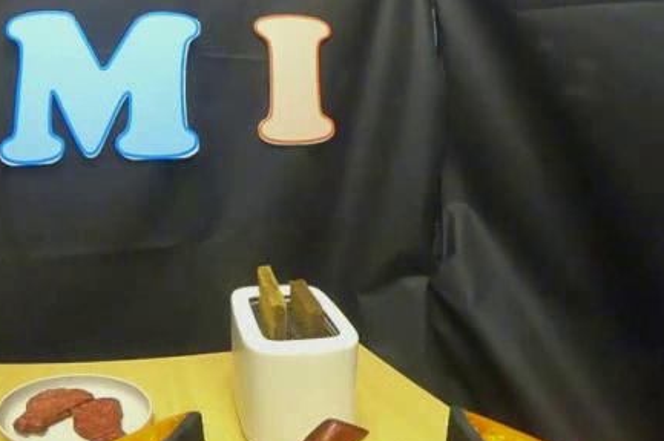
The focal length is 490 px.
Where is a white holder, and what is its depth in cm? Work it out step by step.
Pixel: (290, 371)
Opposite edges: (235, 370), (354, 364)
Span in the image = sqrt((354 - 235)^2 + (370 - 364)^2) = 119 px
Real span ≈ 12.4 cm
Depth = focal length * real span / span in the image = 490 * 12.4 / 119 = 51.1 cm
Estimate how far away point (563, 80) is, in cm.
89.1
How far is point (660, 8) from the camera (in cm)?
71.7
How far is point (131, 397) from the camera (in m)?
0.573
